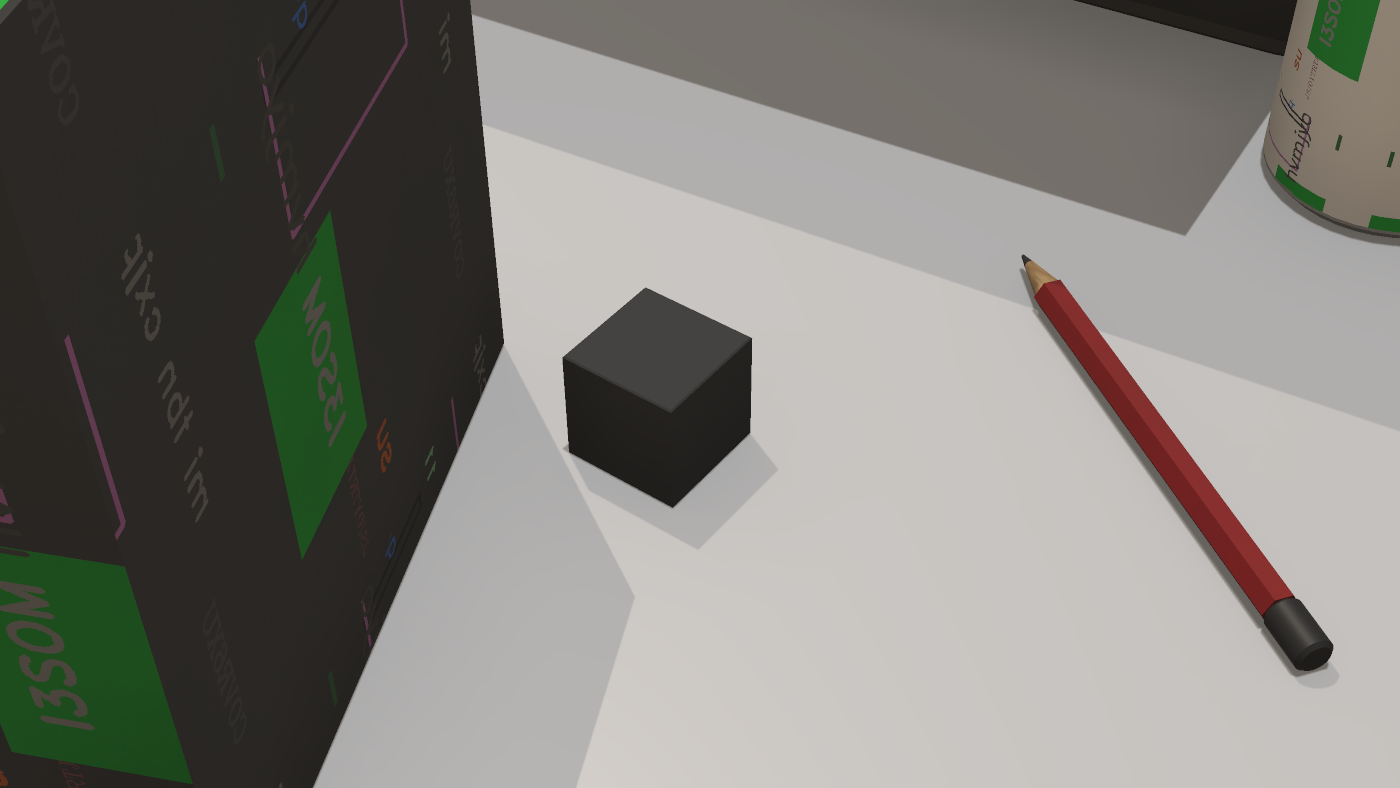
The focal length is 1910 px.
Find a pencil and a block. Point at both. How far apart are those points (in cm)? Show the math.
Pencil: pixel (1184, 477), depth ≈ 44.1 cm
Block: pixel (658, 395), depth ≈ 42.9 cm
Gap across the image ≈ 12.3 cm
Depth gap = 44.1 − 42.9 = 1.2 cm
Total distance = √(gap across the image² + depth gap²) = √(12.3² + 1.2²) = 12.4 cm
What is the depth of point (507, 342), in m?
0.490
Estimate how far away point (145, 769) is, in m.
0.326
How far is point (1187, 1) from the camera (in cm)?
58.2
